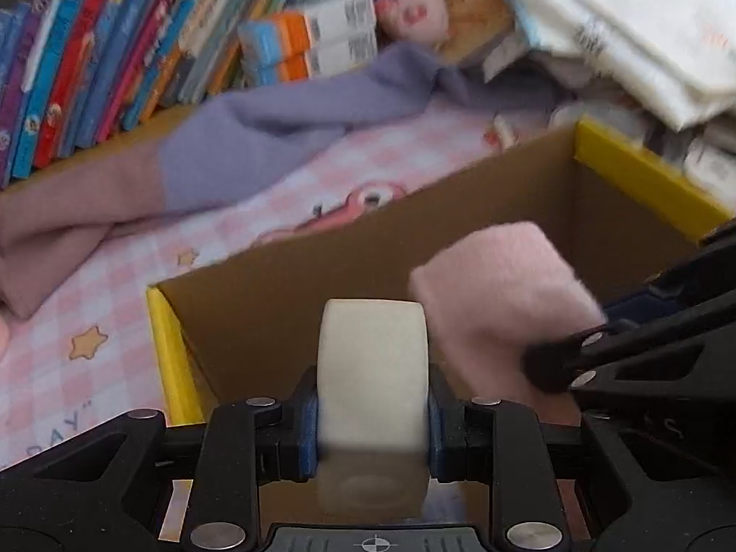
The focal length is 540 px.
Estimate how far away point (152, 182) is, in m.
0.44
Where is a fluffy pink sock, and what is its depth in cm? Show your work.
Location: (494, 295)
Opposite edges: (455, 374), (582, 285)
Apparent size = sqrt((582 - 455)**2 + (374 - 285)**2) = 155 px
Physical size ~ 5.7 cm
Depth = focal length * physical size / apparent size = 540 * 5.7 / 155 = 19.9 cm
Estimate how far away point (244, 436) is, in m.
0.09
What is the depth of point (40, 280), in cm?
40.6
